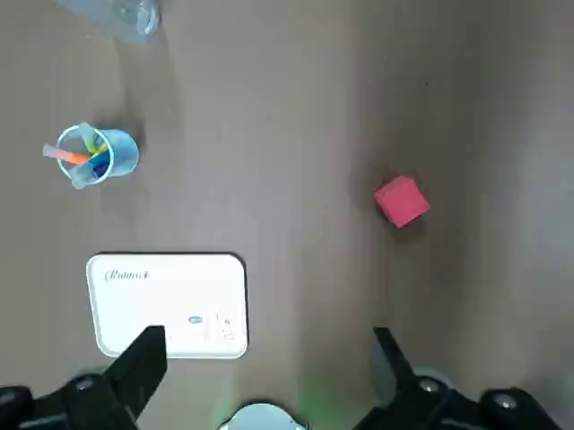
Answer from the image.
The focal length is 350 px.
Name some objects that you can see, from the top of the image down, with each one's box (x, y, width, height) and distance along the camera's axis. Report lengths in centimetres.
- light blue cup: [56, 125, 83, 60], 57.7 cm
- red cube: [374, 176, 56, 52], 56.0 cm
- white rectangular tray: [86, 254, 162, 105], 68.1 cm

